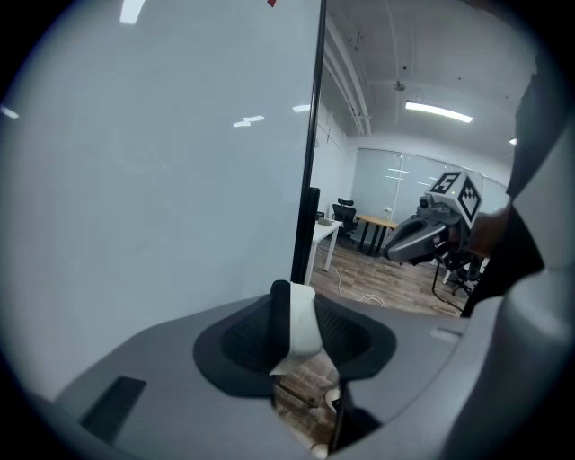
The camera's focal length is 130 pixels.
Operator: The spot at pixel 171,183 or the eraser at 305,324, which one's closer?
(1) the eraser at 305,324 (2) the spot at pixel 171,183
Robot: (2)
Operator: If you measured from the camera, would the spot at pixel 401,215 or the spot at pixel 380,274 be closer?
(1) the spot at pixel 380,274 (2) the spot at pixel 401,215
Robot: (1)
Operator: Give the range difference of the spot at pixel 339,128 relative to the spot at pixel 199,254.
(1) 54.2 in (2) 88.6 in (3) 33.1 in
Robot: (2)
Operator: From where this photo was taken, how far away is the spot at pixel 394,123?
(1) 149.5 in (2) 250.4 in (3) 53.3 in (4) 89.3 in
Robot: (4)
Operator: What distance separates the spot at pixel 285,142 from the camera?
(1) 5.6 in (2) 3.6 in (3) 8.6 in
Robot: (1)
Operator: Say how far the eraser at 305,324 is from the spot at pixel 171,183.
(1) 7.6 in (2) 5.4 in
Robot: (2)
